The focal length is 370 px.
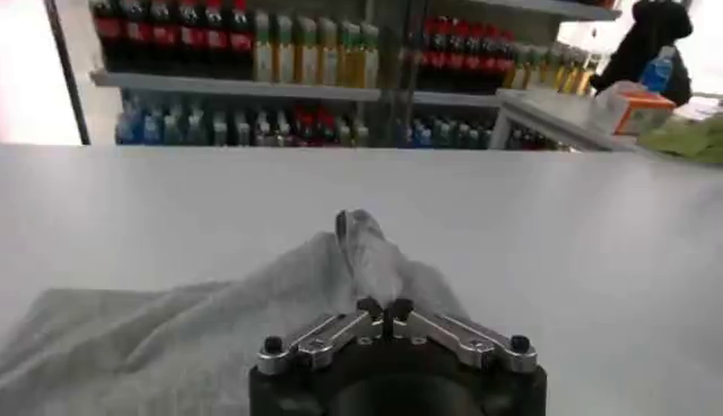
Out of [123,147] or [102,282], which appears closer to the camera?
[102,282]

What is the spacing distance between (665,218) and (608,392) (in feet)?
1.28

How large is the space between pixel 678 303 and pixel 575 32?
1.88m

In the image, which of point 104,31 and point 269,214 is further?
point 104,31

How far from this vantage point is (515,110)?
4.099ft

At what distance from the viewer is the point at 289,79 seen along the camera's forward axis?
1.25 meters

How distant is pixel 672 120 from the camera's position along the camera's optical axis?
93.6cm

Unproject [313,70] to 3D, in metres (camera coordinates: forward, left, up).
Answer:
(1.252, 0.165, 0.479)

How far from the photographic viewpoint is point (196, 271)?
314 mm

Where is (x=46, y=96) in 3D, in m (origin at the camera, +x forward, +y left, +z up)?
(1.567, 1.337, 0.493)

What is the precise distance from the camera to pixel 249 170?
49.6cm

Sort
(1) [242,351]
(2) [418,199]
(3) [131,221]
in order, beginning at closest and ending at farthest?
(1) [242,351] → (3) [131,221] → (2) [418,199]

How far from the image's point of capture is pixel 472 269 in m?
0.36

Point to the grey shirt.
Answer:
[362, 254]

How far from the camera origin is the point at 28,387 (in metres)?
0.21

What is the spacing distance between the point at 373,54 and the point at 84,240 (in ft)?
3.74

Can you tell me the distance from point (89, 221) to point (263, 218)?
0.16 m

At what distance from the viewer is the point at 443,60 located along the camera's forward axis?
1.36 meters
